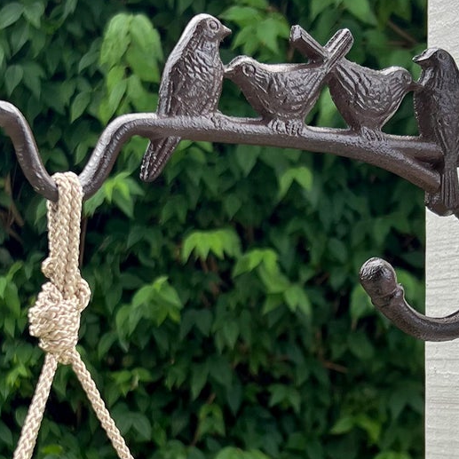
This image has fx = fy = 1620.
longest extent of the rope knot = 7.4 centimetres
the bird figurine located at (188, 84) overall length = 7.3 centimetres
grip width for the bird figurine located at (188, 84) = 2.6 centimetres
